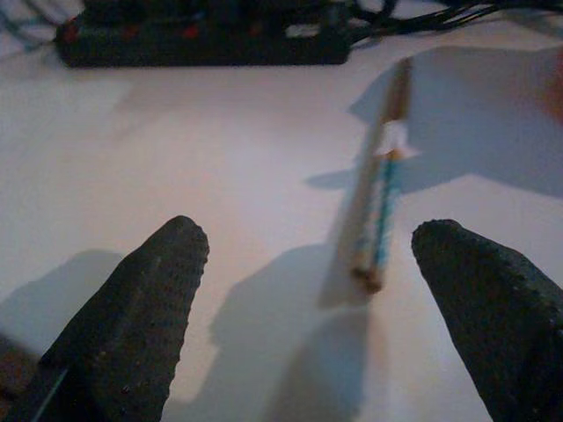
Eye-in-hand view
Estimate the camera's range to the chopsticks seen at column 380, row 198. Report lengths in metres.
0.164
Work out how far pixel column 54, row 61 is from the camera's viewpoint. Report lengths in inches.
13.0
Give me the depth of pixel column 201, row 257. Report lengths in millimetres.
103
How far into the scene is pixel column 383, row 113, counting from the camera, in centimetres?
22.9
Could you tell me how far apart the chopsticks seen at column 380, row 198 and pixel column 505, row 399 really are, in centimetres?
10.7
